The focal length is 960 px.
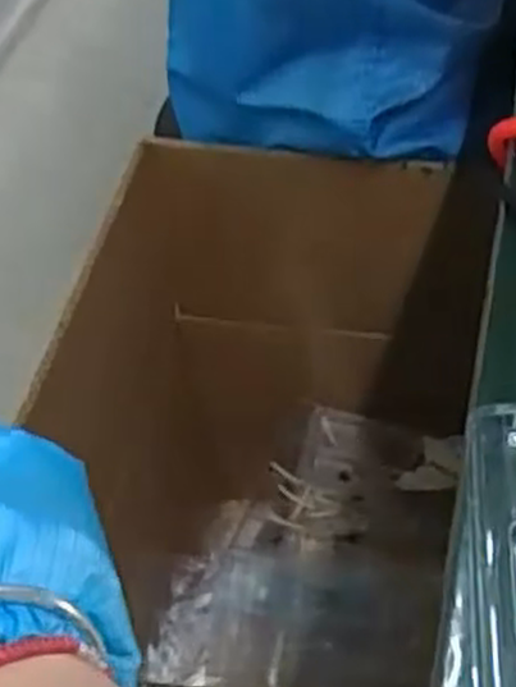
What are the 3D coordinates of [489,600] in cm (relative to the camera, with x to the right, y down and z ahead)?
(7.1, 7.9, 28.9)

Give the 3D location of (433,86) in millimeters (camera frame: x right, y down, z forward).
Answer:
(120, -176, 646)

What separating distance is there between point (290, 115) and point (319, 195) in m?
0.08

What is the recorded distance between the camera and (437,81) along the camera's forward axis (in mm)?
644

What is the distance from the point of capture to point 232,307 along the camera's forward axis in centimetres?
85.7

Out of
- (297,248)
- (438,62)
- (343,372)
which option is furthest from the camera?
(343,372)

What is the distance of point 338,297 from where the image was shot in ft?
2.68

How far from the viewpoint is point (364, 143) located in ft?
2.19

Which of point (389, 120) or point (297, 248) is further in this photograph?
point (297, 248)

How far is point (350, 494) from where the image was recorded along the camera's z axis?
892 mm

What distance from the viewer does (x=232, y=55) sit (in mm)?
655

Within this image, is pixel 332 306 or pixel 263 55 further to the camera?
pixel 332 306

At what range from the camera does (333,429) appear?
953 mm

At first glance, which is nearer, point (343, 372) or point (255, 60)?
point (255, 60)

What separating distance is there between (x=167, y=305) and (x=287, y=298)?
0.12 m

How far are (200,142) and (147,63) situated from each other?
1100 millimetres

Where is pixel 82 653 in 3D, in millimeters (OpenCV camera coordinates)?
(-40, 73, 232)

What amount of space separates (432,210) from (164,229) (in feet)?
0.73

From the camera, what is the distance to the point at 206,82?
2.250 ft

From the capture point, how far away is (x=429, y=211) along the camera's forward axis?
72.5 centimetres

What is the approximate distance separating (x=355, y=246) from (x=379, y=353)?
12.9 centimetres

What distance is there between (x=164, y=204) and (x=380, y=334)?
0.716ft

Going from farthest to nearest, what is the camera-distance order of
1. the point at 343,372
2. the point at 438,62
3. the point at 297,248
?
1. the point at 343,372
2. the point at 297,248
3. the point at 438,62
